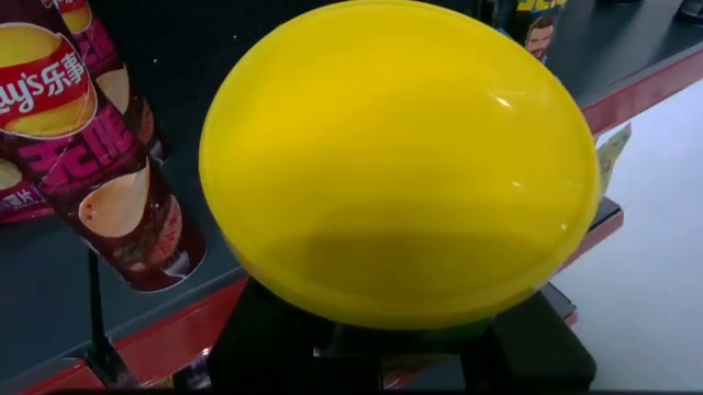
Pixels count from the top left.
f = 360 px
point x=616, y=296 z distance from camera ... 1180 millimetres
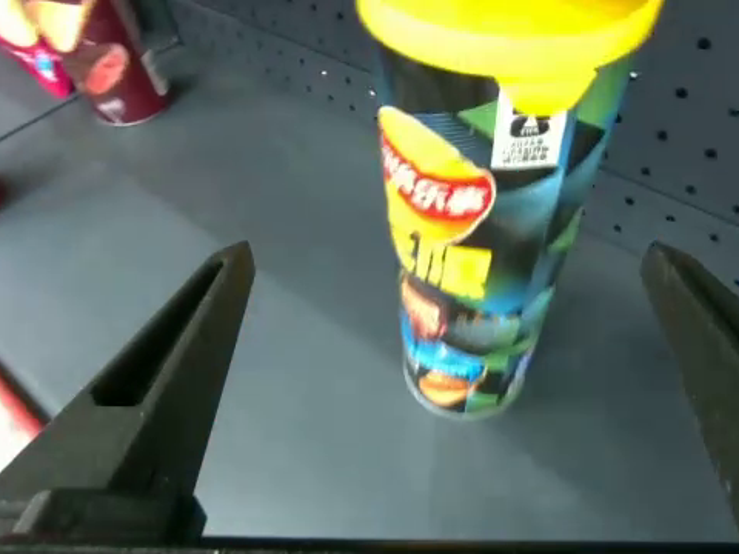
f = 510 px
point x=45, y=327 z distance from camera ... 321 millimetres
